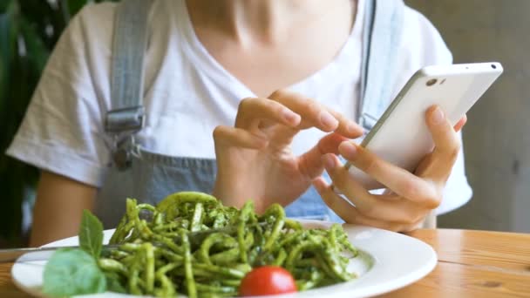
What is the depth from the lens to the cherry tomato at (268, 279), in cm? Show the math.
Edges: (239, 288), (296, 284)
Real size across the line of sight ≈ 3.4 cm
Size in pixels = √((296 - 239)² + (288 - 284)²) = 57 px
Focal length ≈ 1080 px
Distance from the camera = focal length · real size / size in pixels = 1080 · 3.4 / 57 = 64.4 cm
